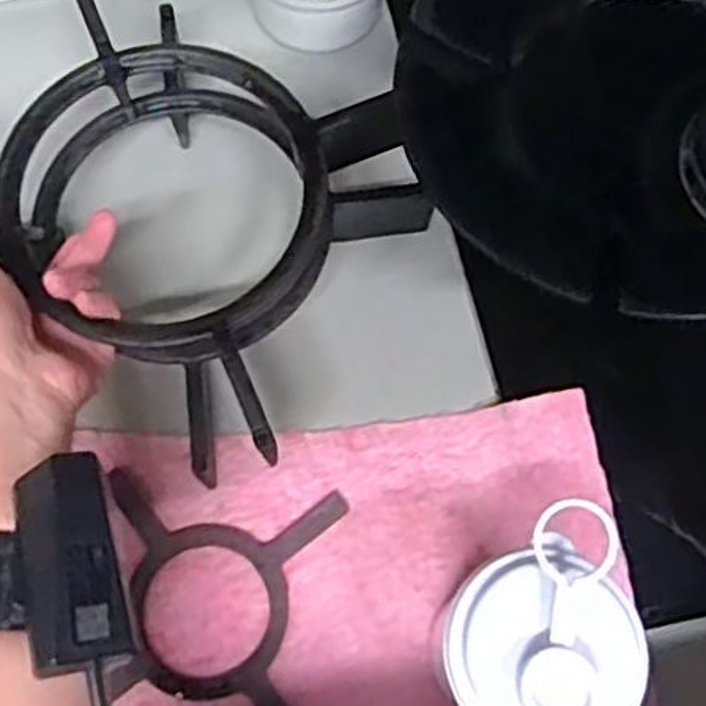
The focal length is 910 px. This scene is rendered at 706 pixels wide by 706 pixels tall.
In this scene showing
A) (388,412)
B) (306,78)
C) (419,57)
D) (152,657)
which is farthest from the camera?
(306,78)

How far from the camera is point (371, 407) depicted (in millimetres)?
526

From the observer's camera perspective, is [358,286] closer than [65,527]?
No

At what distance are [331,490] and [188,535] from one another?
0.082m

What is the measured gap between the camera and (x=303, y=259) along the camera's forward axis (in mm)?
451

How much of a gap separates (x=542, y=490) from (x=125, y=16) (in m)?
0.411

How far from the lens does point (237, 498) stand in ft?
1.667

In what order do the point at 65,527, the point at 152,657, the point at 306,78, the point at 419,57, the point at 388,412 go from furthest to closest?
the point at 306,78 → the point at 388,412 → the point at 152,657 → the point at 419,57 → the point at 65,527

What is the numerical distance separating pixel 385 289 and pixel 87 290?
0.645 ft

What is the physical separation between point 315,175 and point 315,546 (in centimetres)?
19.9

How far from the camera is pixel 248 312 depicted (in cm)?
43.8

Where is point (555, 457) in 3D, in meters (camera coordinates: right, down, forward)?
(0.110, 0.057, 0.502)

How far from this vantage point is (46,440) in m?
0.372

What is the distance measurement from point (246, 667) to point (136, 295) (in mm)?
220

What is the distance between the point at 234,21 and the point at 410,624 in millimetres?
397

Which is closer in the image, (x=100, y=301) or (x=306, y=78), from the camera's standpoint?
(x=100, y=301)

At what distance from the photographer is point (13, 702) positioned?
29.8 cm

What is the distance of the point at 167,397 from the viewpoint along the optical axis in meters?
0.522

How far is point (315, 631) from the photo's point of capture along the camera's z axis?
1.590ft

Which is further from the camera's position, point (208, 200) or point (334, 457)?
point (208, 200)

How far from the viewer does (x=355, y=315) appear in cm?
54.8

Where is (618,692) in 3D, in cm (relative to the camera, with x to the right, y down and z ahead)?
(10.2, 13.1, 36.0)

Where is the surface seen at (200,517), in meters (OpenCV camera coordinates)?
(-0.084, 0.091, 0.503)
